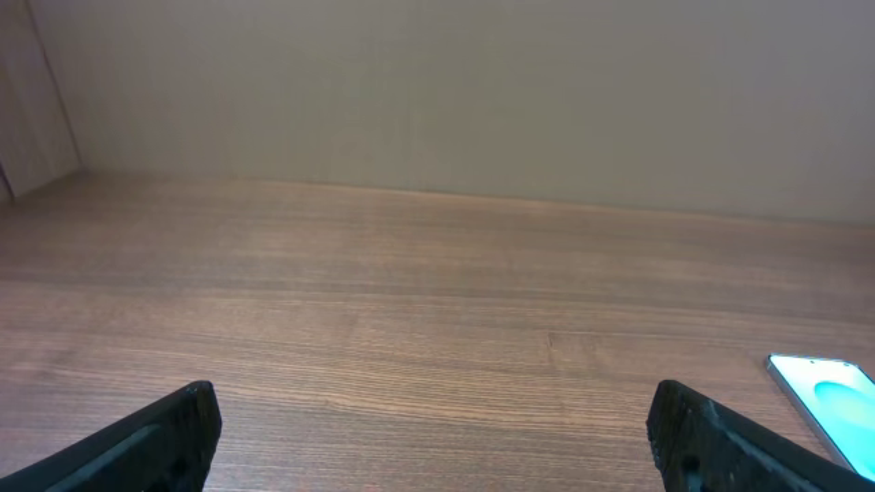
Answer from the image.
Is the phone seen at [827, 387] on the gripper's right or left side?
Right!
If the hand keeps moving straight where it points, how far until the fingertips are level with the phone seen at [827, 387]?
That'd be 7.2 in.
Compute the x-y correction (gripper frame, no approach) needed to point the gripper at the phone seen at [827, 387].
It's 11.7 in to the right and 6.7 in down in the gripper's frame.
